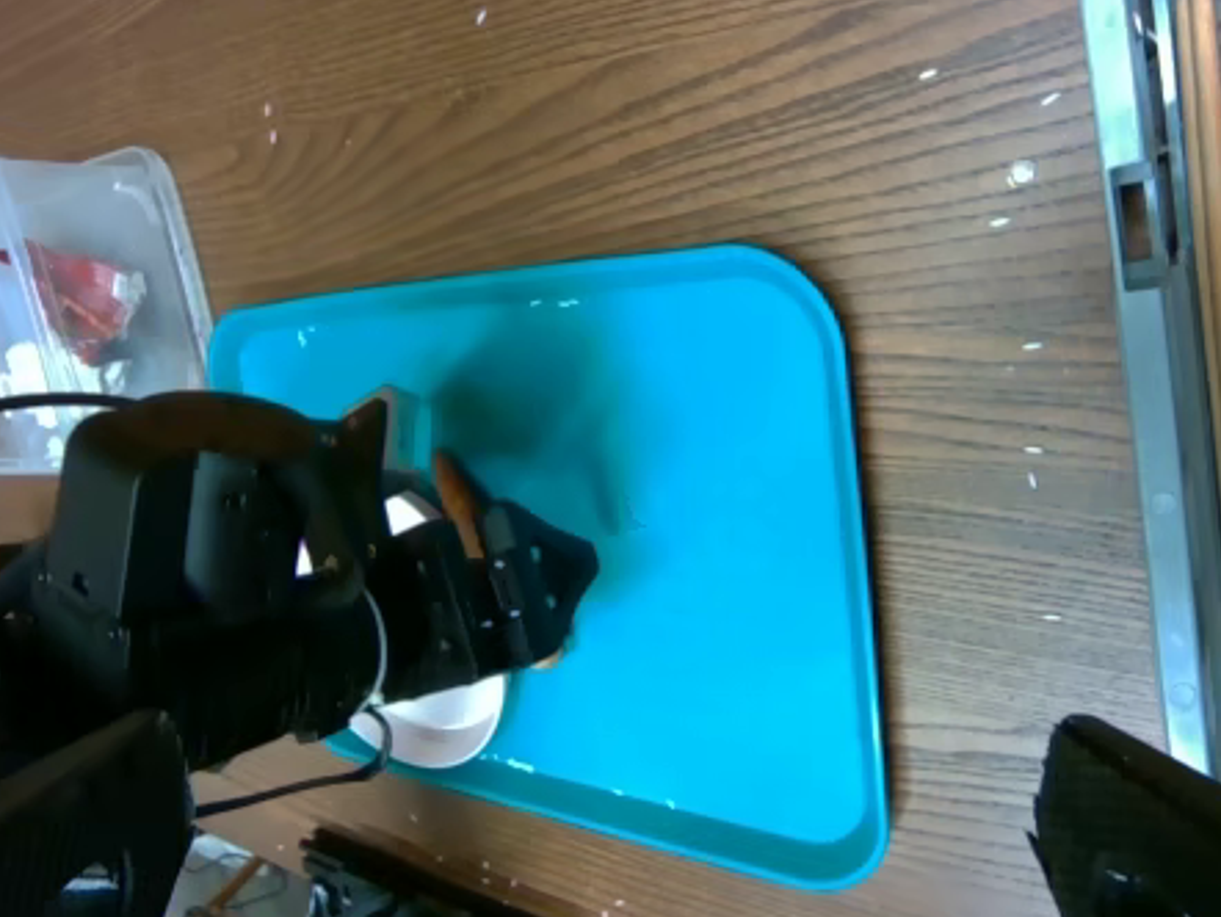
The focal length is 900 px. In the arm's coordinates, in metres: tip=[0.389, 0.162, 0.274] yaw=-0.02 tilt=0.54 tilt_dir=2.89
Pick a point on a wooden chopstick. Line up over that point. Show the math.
Wooden chopstick: at (1211, 158)
Where the gripper would land: (1008, 329)
Error right in the image ≈ 0.052 m
Error up in the image ≈ 0.061 m
Image right, in the arm's axes = (cos(yaw), sin(yaw)) = (cos(-0.02), sin(-0.02)) = (1.000, -0.020)
Image up, in the arm's axes = (-sin(yaw), cos(yaw)) = (0.020, 1.000)
Move = error right × image right + error up × image up = 0.052 × (1.000, -0.020) + 0.061 × (0.020, 1.000) = (0.053, 0.060) m
Goal = tip + move = (0.389, 0.162) + (0.053, 0.060) = (0.442, 0.222) m
Length of the move = √(0.053² + 0.060²) = 0.080 m
Lined up before moving (within 0.02 m)? 0.080 ≥ 0.02, so no
